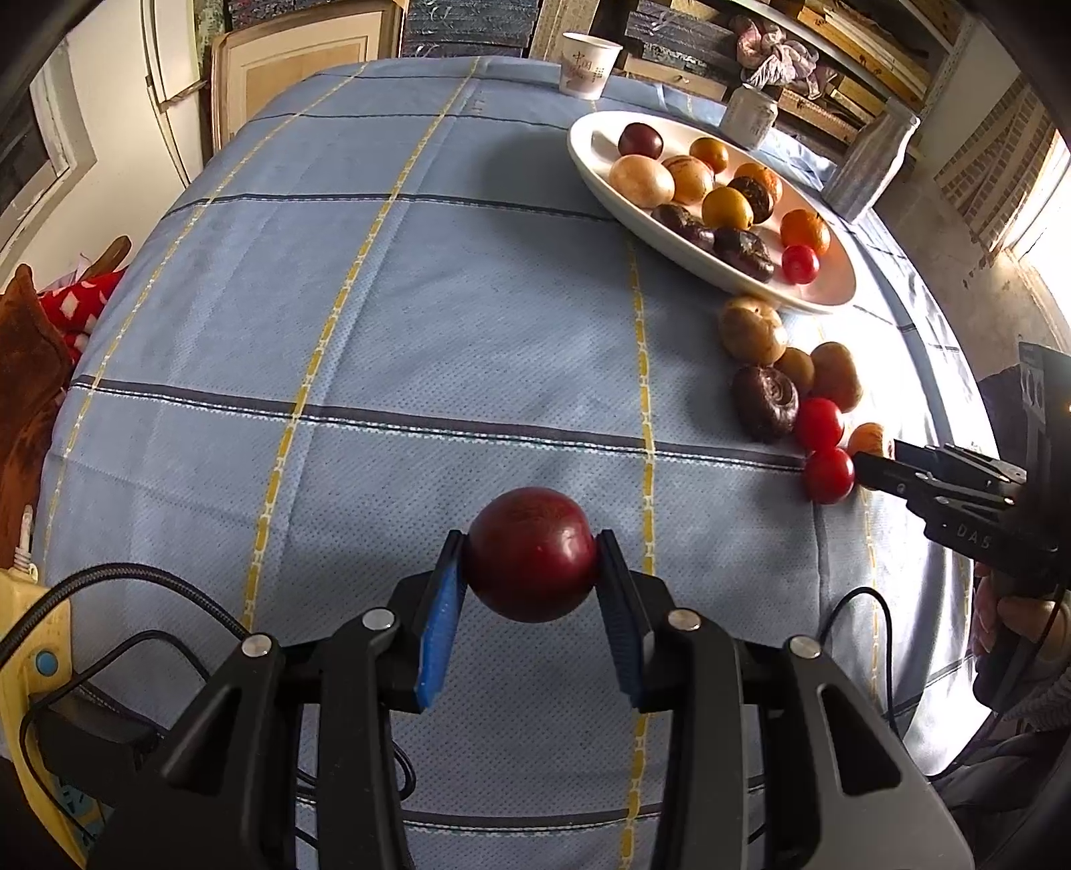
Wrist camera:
In reality, the dark red plum is 3.7 centimeters wide.
The estimated distance from the dark red plum at pixel x=531, y=554 to the blue checked cloth at pixel x=375, y=322 is 14.2 centimeters.
The distance from the camera to the blue checked cloth is 18.5 centimeters.
